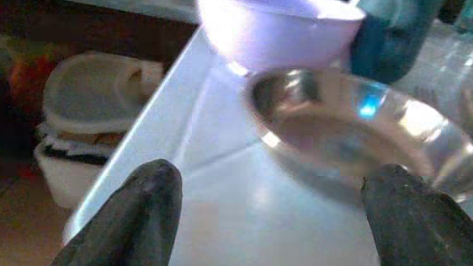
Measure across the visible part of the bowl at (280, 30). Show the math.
True span: about 13.4 cm
Endpoints: (200, 16), (350, 43)
Span in pixels = sqrt((350 - 200)^2 + (43 - 16)^2) = 152 px
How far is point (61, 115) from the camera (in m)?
0.928
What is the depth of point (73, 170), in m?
0.918
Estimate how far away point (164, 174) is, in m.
0.087
